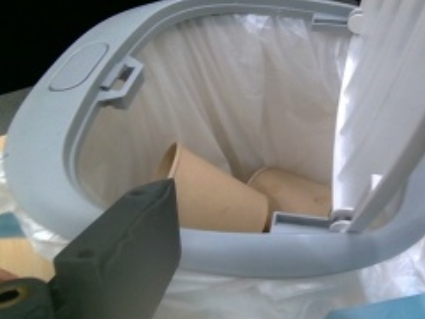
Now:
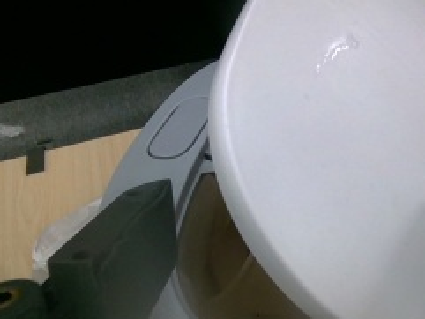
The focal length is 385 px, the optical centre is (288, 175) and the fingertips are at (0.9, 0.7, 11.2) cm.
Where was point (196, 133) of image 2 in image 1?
[94, 65]
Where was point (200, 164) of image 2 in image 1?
[96, 94]
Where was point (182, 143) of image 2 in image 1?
[80, 75]
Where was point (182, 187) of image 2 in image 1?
[75, 113]
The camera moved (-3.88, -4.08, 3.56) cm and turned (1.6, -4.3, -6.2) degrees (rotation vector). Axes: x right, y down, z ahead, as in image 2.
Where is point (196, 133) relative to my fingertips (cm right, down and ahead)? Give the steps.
In image 1: (94, 65)
Lens distortion: small
With the camera's turn undone = (94, 65) rotated by (-1.6, 4.3, 6.2) degrees = (142, 62)
Disparity in y = 62 - 133 = -71 px
Pixels from centre = 62 - 175 = -113 px
Depth = (focal length · move down - pixels from centre · move ahead) / disparity = (385 · (-4.08) - (-113) · 3.56) / (-71) = (-1570.8 - (-402.28)) / (-71) = -1168.52 / (-71) = 16.5 cm
Right of the camera = (x - centre x) · depth / focal length = (196 - 288) · 16.5 / 385 = -3.9 cm
Down from the camera = (y - centre y) · depth / focal length = (133 - 175) · 16.5 / 385 = -1.8 cm
From the fingertips = (right, down, depth) - fingertips = (-3.9, -1.8, 16.5) - (0.9, 0.7, 11.2) = (-4.8, -2.5, 5.3) cm
Between the fingers? no
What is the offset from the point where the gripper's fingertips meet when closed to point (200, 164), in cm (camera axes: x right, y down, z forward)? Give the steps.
In image 1: (96, 94)
Lens distortion: small
With the camera's turn undone = (96, 94) rotated by (-1.6, 4.3, 6.2) degrees = (141, 90)
Disparity in y = 90 - 164 = -74 px
Pixels from centre = 90 - 175 = -85 px
Depth = (focal length · move down - pixels from centre · move ahead) / disparity = (385 · (-4.08) - (-85) · 3.56) / (-74) = (-1570.8 - (-302.6)) / (-74) = -1268.2 / (-74) = 17.1 cm
Right of the camera = (x - centre x) · depth / focal length = (200 - 288) · 17.1 / 385 = -3.9 cm
Down from the camera = (y - centre y) · depth / focal length = (164 - 175) · 17.1 / 385 = -0.5 cm
From the fingertips = (right, down, depth) - fingertips = (-3.9, -0.5, 17.1) - (0.9, 0.7, 11.2) = (-4.8, -1.2, 5.9) cm
Between the fingers? no
